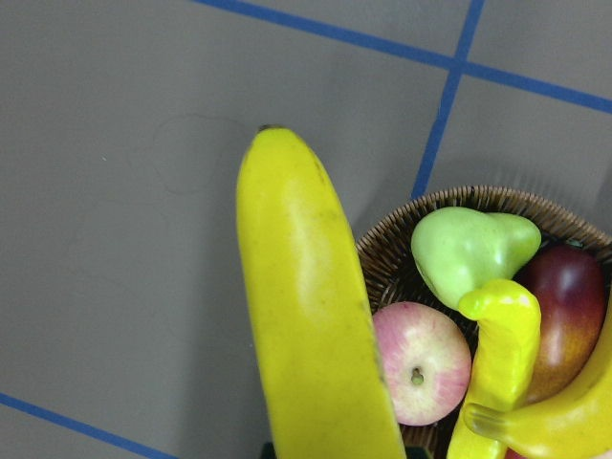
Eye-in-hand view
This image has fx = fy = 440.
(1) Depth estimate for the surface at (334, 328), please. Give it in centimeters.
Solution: 13.2 centimeters
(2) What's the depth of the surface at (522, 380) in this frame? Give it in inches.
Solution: 11.0 inches
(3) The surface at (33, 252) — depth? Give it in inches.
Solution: 16.0 inches
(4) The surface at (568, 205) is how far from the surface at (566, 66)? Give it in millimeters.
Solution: 108 millimeters
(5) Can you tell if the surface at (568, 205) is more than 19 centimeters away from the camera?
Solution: yes
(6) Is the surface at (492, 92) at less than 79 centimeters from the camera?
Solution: yes
